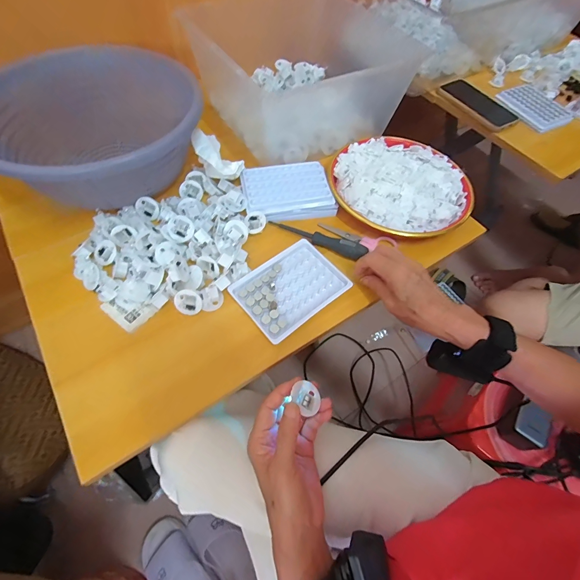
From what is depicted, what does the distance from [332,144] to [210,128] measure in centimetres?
22.5

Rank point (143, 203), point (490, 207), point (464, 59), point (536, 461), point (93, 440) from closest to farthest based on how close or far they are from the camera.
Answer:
1. point (93, 440)
2. point (143, 203)
3. point (536, 461)
4. point (464, 59)
5. point (490, 207)

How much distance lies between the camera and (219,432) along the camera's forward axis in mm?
336

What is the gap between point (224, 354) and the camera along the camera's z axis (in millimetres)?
368

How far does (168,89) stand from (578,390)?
64.9cm

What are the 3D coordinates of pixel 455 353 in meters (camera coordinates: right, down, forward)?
(0.190, 0.074, 0.367)

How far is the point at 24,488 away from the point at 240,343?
1.895 ft

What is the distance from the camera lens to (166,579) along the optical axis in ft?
1.947

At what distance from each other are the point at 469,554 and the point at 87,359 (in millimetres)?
400

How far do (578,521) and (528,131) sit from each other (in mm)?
685

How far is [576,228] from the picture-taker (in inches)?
45.66

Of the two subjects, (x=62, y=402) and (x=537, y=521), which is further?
(x=62, y=402)

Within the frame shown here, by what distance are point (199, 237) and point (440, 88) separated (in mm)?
620

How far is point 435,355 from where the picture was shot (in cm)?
37.7

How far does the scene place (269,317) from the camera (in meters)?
0.379

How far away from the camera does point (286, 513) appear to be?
0.261 m

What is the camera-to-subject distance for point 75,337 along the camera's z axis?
14.12 inches

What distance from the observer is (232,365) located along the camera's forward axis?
14.27 inches

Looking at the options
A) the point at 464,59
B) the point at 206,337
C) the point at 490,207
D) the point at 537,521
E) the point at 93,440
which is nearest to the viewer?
the point at 537,521

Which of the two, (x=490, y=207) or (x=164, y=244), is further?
(x=490, y=207)

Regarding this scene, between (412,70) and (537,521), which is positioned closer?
(537,521)

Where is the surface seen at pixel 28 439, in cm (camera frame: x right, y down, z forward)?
(-54.1, 31.0, 65.8)

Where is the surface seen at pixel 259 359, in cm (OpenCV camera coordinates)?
(-3.6, 8.0, 36.8)
